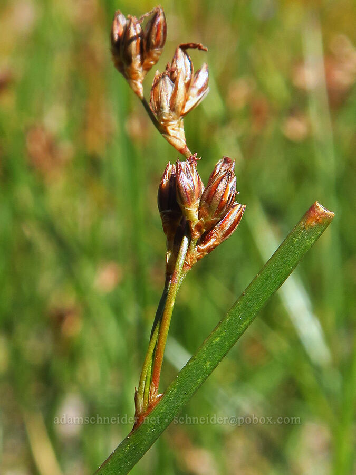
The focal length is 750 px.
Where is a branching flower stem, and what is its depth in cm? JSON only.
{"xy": [161, 334], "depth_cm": 5.1}
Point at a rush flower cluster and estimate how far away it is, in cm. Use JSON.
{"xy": [165, 83], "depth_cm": 5.9}
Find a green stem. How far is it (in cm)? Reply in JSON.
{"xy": [167, 317], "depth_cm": 5.1}
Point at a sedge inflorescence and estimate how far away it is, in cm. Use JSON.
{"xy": [180, 180], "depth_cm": 5.3}
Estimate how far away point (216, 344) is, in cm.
5.0
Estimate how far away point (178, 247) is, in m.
0.054
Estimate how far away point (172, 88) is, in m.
0.059
